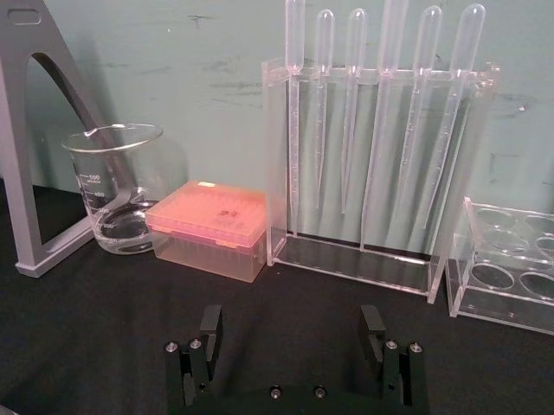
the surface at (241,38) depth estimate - 31.3 cm
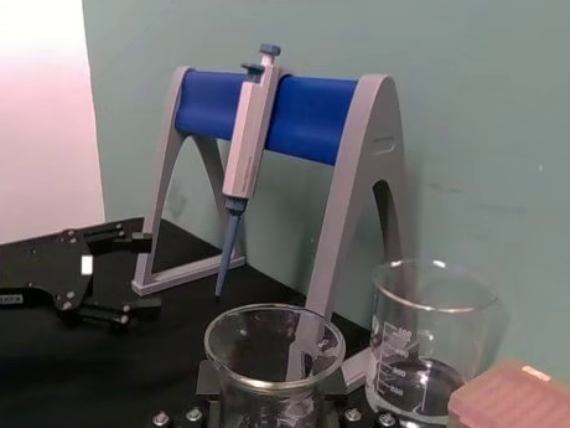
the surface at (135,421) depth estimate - 38.5 cm
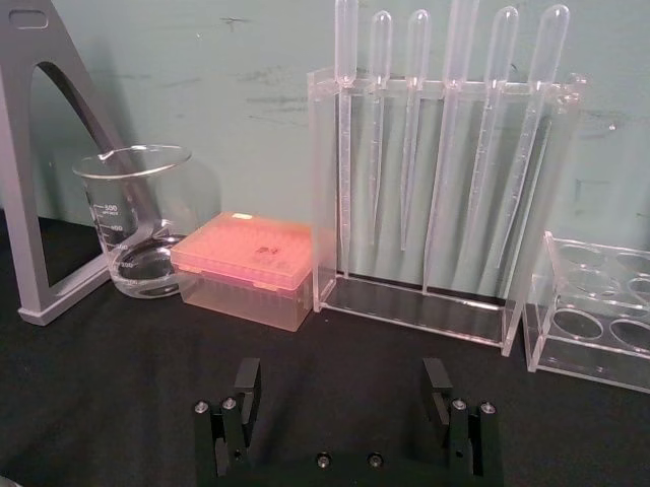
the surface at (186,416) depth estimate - 24.9 cm
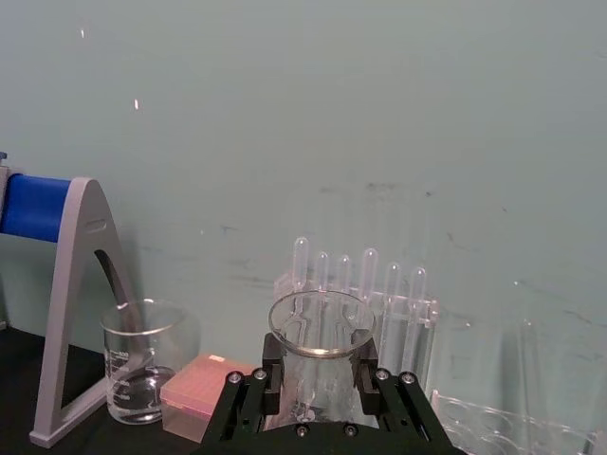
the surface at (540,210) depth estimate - 34.2 cm
